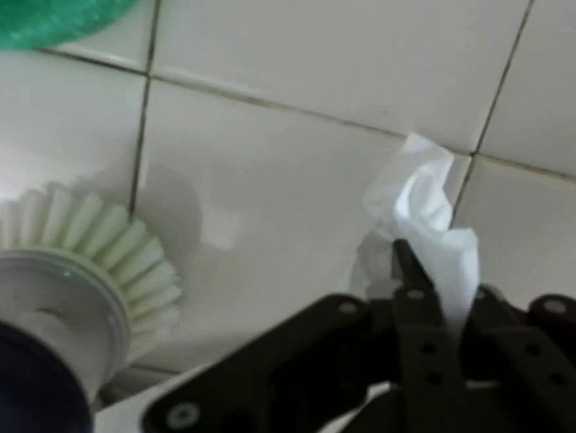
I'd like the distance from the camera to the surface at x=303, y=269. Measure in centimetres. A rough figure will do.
18

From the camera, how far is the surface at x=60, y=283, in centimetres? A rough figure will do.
15

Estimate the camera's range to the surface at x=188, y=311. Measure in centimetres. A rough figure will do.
19

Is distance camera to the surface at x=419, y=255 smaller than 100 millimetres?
no

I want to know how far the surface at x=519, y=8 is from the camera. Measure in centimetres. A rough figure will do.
15

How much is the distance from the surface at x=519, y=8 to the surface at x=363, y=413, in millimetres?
131

